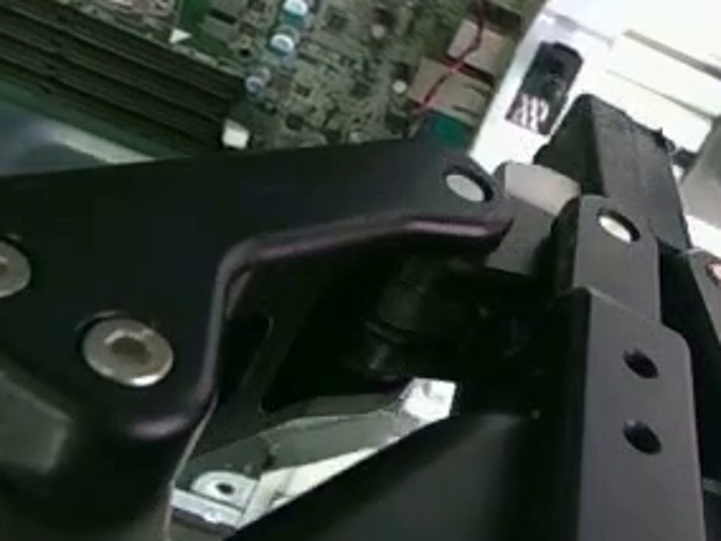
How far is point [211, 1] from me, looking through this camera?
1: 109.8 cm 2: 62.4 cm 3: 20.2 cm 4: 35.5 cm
4

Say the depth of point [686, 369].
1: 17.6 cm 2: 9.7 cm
2

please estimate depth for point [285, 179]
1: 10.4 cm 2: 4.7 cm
1

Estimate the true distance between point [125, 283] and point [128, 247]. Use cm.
0.5 cm

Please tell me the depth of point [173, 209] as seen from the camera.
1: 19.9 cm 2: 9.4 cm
2

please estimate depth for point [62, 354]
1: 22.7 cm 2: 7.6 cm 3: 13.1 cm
2

